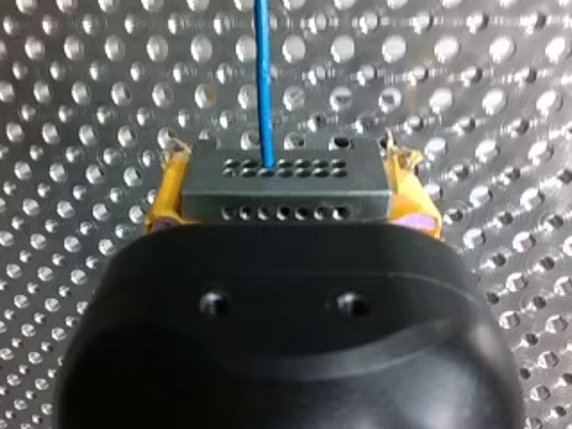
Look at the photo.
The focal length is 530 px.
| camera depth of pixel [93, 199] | 26.9 centimetres |
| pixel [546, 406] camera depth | 26.7 centimetres |
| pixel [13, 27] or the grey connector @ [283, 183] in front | The grey connector @ [283, 183] |
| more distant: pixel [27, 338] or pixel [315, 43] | Pixel [27, 338] |
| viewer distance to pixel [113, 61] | 23.8 centimetres |
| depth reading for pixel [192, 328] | 6.9 centimetres |
